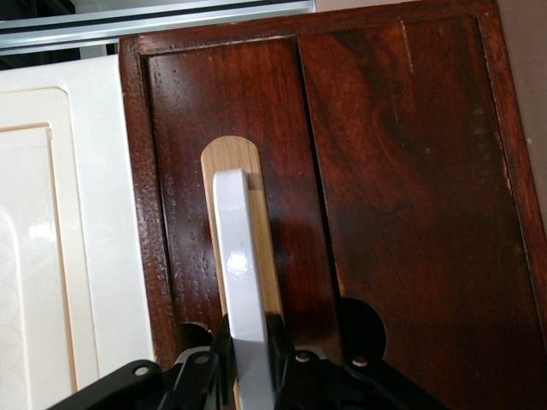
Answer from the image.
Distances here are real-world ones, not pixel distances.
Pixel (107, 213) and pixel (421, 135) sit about 17 cm from each other.
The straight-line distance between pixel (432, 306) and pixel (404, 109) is 10 cm.
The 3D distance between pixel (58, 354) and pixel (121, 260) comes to 6 cm.
